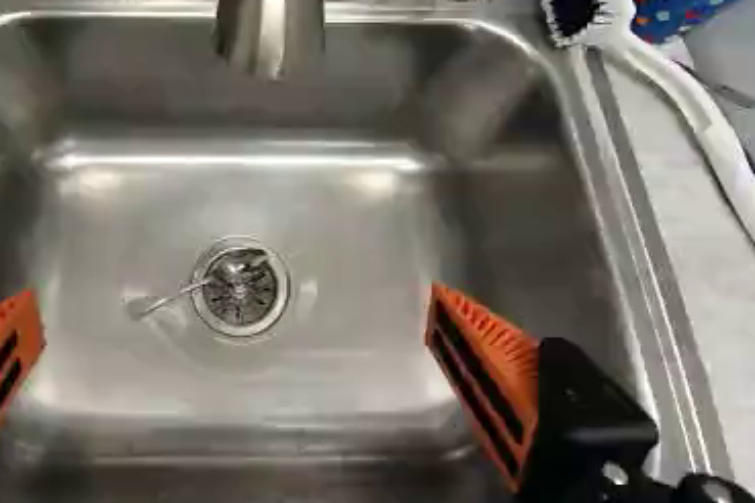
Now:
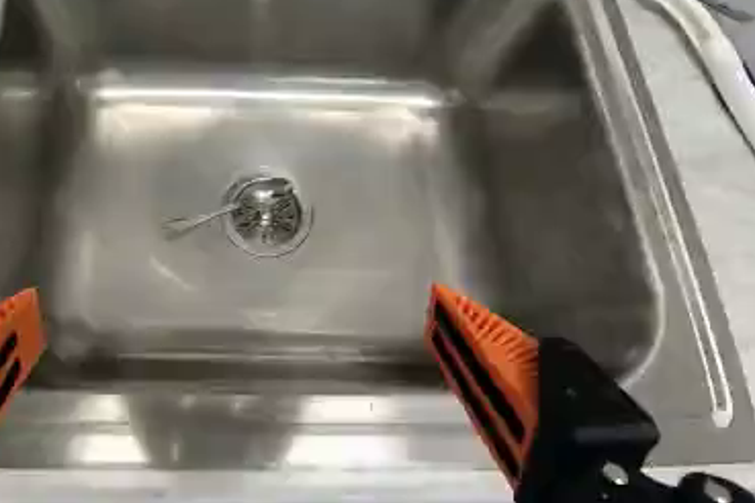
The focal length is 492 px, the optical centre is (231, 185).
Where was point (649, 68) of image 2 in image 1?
[643, 152]
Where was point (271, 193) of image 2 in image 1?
[244, 264]
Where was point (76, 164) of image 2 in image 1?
[32, 242]
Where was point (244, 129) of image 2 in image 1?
[215, 197]
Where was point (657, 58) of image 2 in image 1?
[653, 142]
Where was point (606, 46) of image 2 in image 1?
[594, 122]
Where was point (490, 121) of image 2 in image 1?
[476, 190]
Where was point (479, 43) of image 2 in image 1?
[462, 110]
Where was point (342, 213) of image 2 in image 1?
[320, 288]
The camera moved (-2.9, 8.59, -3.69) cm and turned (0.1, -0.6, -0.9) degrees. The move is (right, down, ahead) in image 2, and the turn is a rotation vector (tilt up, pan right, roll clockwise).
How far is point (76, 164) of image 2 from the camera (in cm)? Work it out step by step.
Match in image 1: (32, 242)
Lens distortion: small
With the camera's turn undone = (32, 242) rotated by (-0.1, 0.6, 0.9) degrees = (37, 240)
Disparity in y = 240 - 164 = 76 px
Pixels from centre = 240 - 185 = 55 px
Depth = (focal length * move down - pixels from centre * move ahead) / disparity = (492 * 8.59 - 55 * (-3.69)) / 76 = (4226.28 - (-202.95)) / 76 = 4429.23 / 76 = 58.3 cm
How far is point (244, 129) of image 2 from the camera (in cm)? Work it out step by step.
Match in image 1: (215, 197)
Lens distortion: small
With the camera's turn undone = (215, 197) rotated by (-0.1, 0.6, 0.9) degrees = (220, 198)
Disparity in y = 198 - 129 = 69 px
Pixels from centre = 198 - 185 = 13 px
Depth = (focal length * move down - pixels from centre * move ahead) / disparity = (492 * 8.59 - 13 * (-3.69)) / 69 = (4226.28 - (-47.97)) / 69 = 4274.25 / 69 = 61.9 cm
